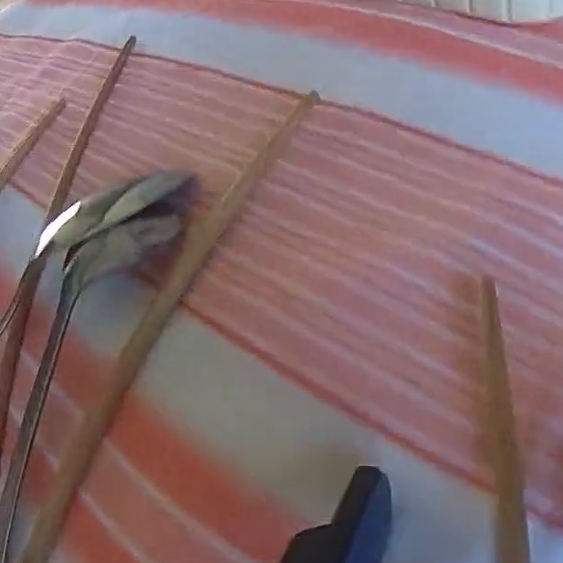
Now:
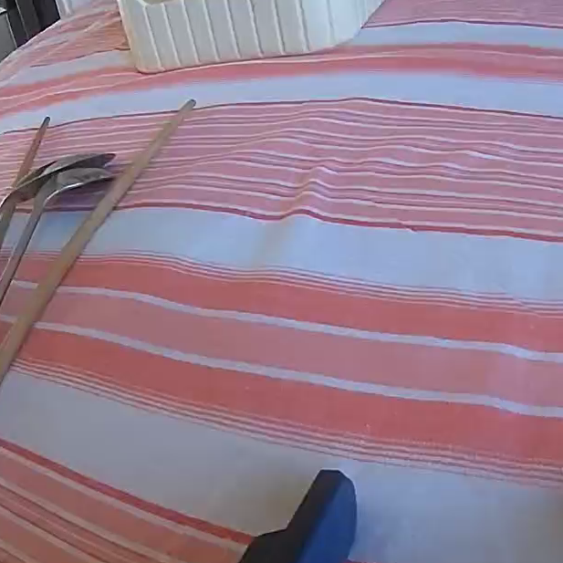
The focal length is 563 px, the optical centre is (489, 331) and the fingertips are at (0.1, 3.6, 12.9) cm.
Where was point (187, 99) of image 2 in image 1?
[308, 85]
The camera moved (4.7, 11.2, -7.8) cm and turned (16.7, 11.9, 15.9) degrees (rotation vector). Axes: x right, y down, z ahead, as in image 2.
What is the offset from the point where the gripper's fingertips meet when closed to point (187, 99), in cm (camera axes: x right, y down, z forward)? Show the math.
Same point in image 1: (308, 85)
Lens distortion: too large to triangulate
Depth by eye ≈ 25.5 cm
Right of the camera ≈ -16.4 cm
Down from the camera ≈ -12.6 cm
Offset = (right, down, depth) - fingertips = (-16.4, -12.6, 25.5) - (0.1, 3.6, 12.9) = (-16.5, -16.2, 12.6) cm
Would closing now pinch that exact spot? no
